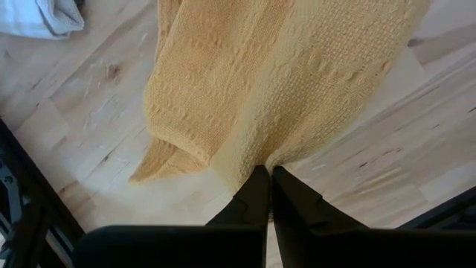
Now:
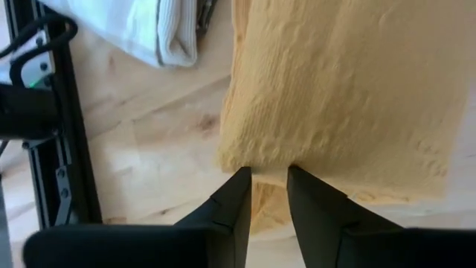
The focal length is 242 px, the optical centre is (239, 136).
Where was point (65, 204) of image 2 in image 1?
[12, 189]
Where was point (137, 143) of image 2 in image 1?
[61, 114]
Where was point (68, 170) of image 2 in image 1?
[3, 160]
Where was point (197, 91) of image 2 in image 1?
[96, 50]
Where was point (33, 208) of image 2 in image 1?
out of view
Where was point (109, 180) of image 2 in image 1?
[49, 157]
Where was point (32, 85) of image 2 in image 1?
out of view
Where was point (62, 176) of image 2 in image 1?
out of view
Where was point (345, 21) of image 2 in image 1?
out of view
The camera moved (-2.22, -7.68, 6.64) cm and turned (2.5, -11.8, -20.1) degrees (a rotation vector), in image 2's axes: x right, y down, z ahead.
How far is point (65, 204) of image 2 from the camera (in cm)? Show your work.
Same point in image 1: (12, 189)
Lens distortion: small
With the camera's turn undone = (12, 189) rotated by (-2.5, 11.8, 20.1) degrees = (85, 129)
Disparity in y = 129 - 204 = -75 px
Pixels from centre = 129 - 136 = -7 px
Depth = (focal length × move down - pixels from centre × move ahead) / disparity = (242 × (-7.68) - (-7) × 6.64) / (-75) = (-1858.56 - (-46.48)) / (-75) = -1812.08 / (-75) = 24.2 cm
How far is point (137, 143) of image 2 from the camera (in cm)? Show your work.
Same point in image 1: (61, 114)
Lens distortion: small
With the camera's turn undone = (61, 114) rotated by (-2.5, 11.8, 20.1) degrees = (142, 81)
Disparity in y = 81 - 143 = -62 px
Pixels from centre = 81 - 136 = -55 px
Depth = (focal length × move down - pixels from centre × move ahead) / disparity = (242 × (-7.68) - (-55) × 6.64) / (-62) = (-1858.56 - (-365.2)) / (-62) = -1493.36 / (-62) = 24.1 cm
